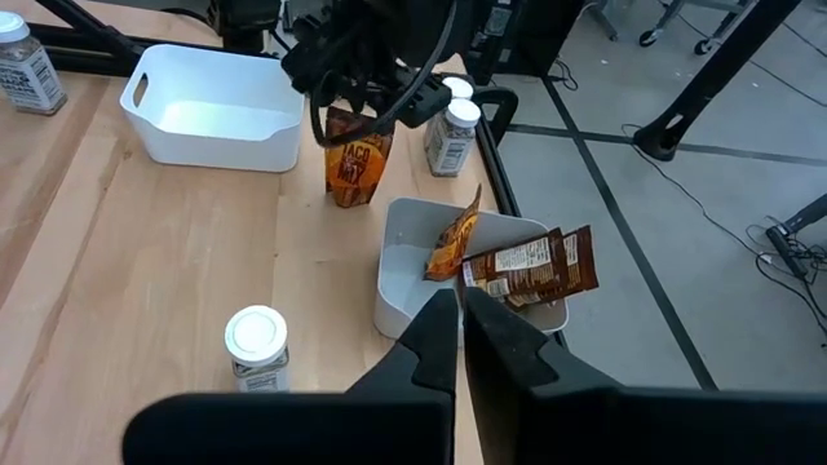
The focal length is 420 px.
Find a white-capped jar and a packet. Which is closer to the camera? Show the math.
White-capped jar: pixel (256, 327), depth ≈ 31.4 cm
Packet: pixel (357, 159), depth ≈ 49.2 cm
Comparison: 31.4 < 49.2
Answer: white-capped jar
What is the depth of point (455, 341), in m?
0.076
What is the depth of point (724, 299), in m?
1.757
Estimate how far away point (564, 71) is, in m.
2.641
